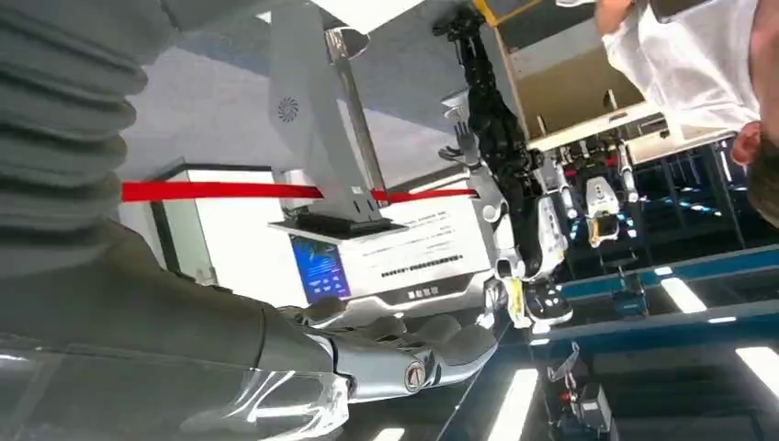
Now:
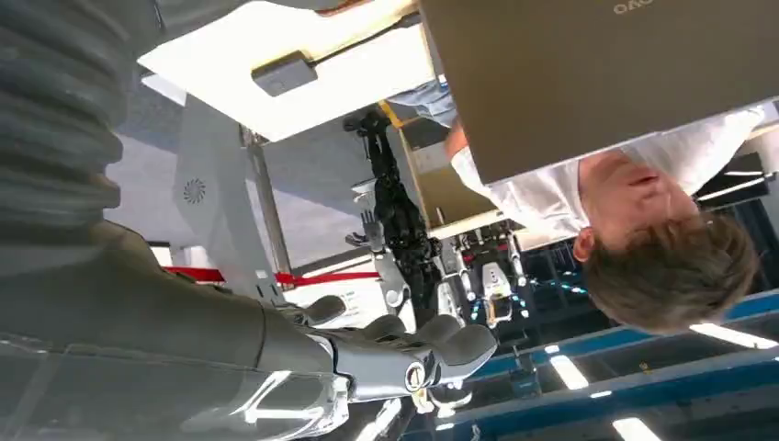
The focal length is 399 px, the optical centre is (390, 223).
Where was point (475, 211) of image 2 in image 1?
[581, 118]
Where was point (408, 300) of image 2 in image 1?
[506, 216]
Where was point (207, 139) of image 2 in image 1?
[295, 54]
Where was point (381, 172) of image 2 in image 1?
[475, 79]
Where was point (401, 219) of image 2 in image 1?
[498, 130]
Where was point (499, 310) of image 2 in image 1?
[604, 228]
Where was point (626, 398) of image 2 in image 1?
[753, 325]
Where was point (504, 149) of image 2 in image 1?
out of view
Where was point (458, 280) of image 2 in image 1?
[559, 197]
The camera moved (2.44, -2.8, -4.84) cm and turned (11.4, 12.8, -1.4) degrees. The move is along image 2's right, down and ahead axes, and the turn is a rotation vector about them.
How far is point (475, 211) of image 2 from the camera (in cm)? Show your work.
Same point in image 1: (581, 118)
Lens distortion: small
With the camera's turn undone = (581, 118) rotated by (-11.4, -12.8, 1.4) degrees = (478, 208)
Shift in x = 478 - 475 = 3 px, too small to triangulate
Estimated depth: about 279.5 cm
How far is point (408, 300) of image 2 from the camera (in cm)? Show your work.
Same point in image 1: (506, 216)
Lens distortion: small
With the camera's turn undone = (506, 216) rotated by (-11.4, -12.8, 1.4) degrees = (414, 297)
Shift in x = 414 - 408 = 6 px, too small to triangulate
Estimated depth: about 206.6 cm
